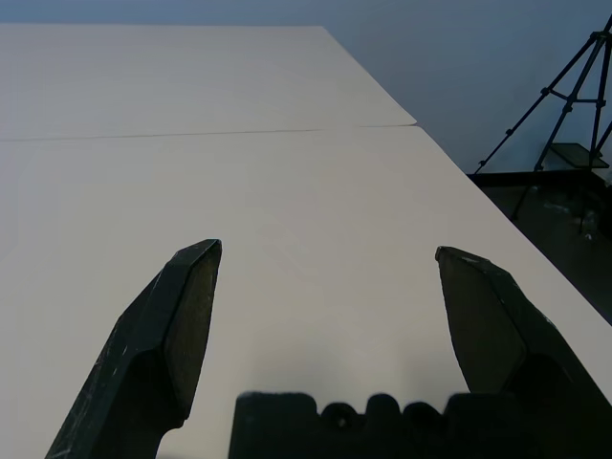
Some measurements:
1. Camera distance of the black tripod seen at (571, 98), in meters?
1.343 m
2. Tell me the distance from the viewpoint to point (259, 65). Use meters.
0.617 m
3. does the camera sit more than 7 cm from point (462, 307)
yes
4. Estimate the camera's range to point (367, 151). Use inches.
16.3 in
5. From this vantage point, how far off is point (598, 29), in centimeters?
137.9 cm
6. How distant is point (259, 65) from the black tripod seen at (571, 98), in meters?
1.286 m
